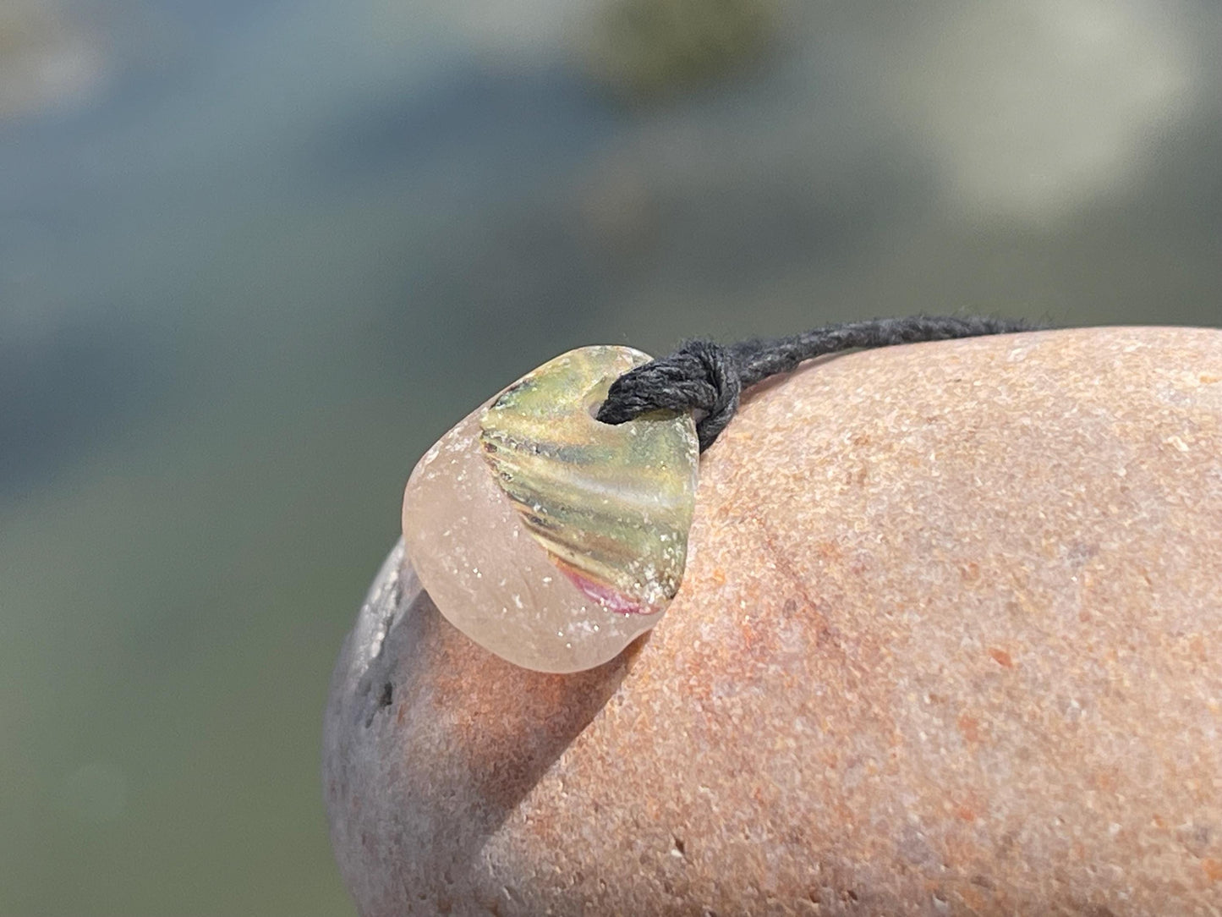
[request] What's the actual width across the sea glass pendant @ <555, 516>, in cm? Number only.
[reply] 1.9
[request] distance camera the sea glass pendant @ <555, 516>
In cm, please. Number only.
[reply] 6.7
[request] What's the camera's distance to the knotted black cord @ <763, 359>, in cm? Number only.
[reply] 7.9
